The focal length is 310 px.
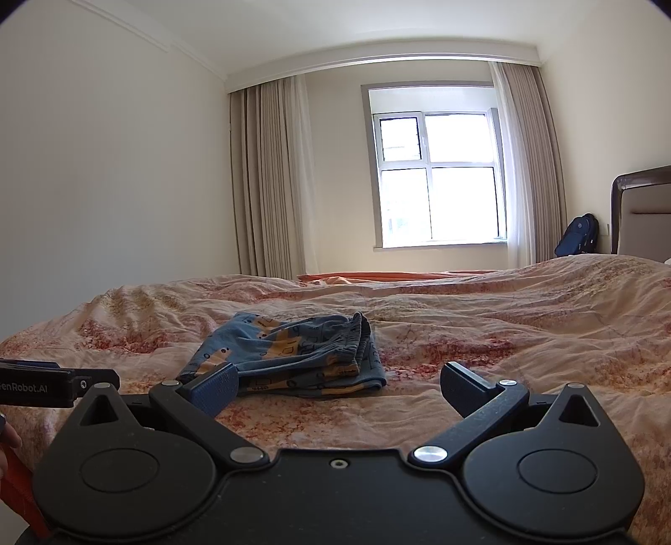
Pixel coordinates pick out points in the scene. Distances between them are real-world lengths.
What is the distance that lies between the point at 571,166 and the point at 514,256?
41.04 inches

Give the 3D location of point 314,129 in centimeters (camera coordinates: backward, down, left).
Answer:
(-277.3, -156.2, 24.3)

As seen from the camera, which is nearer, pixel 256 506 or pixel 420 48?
pixel 256 506

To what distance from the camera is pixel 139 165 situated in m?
1.639

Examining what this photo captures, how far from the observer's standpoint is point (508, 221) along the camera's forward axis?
2629mm

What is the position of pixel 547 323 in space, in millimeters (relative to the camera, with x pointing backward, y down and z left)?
(-407, 52, -322)

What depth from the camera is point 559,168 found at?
2241mm

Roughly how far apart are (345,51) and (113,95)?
2.061 m

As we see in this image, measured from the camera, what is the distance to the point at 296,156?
8.859 ft

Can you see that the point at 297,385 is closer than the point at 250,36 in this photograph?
Yes

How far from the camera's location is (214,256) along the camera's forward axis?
8.417ft

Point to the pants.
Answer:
(289, 356)

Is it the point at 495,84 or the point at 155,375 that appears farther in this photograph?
the point at 495,84

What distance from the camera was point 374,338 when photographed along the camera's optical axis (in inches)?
17.65

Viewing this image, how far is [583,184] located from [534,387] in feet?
8.706

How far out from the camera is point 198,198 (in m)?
2.330

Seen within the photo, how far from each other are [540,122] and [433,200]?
5.021 ft

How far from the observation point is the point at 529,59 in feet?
6.434
